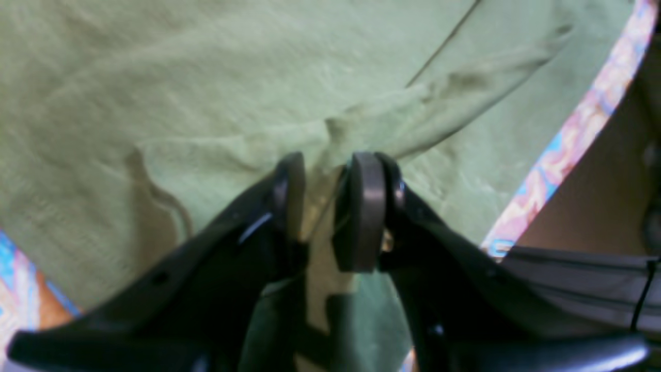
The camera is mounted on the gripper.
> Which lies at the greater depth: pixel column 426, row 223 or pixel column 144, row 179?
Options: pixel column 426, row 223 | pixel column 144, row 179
pixel column 144, row 179
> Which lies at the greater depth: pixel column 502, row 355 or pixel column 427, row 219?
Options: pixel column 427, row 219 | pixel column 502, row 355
pixel column 427, row 219
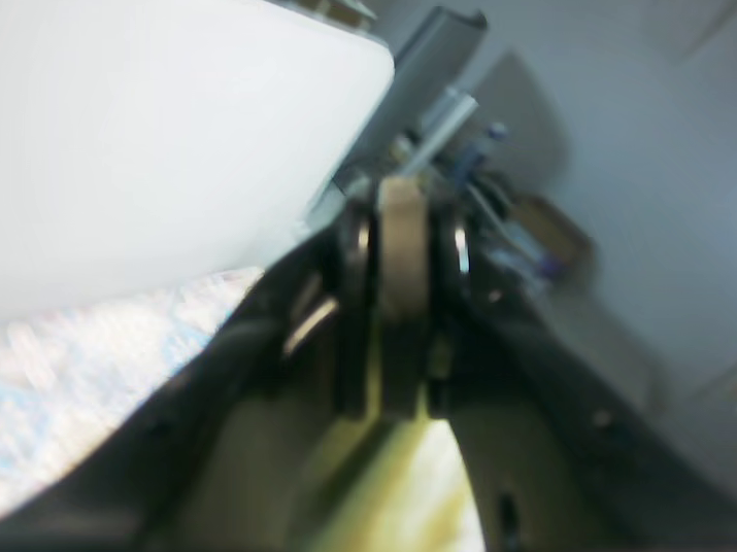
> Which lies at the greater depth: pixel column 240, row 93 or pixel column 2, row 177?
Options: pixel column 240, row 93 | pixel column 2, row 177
pixel column 240, row 93
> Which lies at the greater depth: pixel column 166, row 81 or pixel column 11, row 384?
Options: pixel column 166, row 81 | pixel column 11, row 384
pixel column 11, row 384
